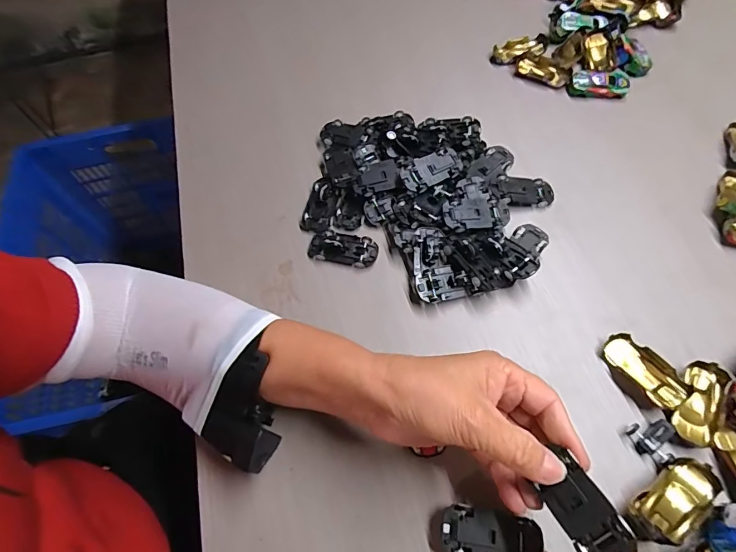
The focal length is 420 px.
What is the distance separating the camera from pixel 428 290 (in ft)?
1.220

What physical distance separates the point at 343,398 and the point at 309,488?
0.091m

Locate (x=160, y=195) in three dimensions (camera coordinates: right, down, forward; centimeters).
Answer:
(-58.7, -22.8, 119.0)

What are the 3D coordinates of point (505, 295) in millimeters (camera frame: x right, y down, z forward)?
(123, 18, 377)

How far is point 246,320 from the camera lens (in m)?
0.301

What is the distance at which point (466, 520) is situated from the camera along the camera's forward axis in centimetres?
28.2

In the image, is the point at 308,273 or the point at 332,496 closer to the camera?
the point at 332,496

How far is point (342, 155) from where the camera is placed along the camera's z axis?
0.455m

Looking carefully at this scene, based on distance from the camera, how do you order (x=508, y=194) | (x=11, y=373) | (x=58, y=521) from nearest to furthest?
1. (x=11, y=373)
2. (x=58, y=521)
3. (x=508, y=194)

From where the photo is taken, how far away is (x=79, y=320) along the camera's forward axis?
286 mm

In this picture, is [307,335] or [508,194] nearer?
[307,335]

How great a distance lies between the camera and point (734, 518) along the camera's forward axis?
26.5cm

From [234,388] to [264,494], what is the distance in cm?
8.5

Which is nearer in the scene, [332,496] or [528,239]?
[332,496]

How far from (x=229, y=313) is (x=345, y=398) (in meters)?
0.107

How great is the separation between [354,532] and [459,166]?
329mm

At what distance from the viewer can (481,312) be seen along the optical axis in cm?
37.1

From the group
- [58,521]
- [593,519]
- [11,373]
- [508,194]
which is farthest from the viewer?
[508,194]

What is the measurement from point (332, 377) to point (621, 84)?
466mm

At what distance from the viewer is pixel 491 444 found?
237 mm

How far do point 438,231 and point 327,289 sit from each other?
116mm

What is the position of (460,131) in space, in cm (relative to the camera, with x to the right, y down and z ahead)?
(9.6, -15.0, 43.7)

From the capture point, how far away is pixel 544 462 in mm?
241
